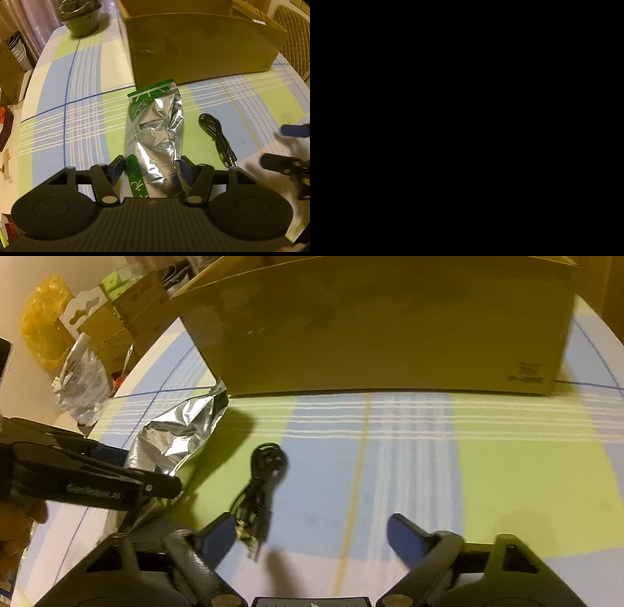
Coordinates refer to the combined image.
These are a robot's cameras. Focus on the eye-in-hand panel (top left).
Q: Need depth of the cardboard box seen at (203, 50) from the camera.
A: 0.170 m
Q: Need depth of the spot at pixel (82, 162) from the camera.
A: 0.169 m
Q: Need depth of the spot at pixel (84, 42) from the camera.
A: 0.306 m
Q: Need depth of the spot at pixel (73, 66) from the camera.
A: 0.259 m
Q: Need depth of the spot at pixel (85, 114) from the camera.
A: 0.203 m
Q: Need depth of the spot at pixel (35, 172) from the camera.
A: 0.156 m
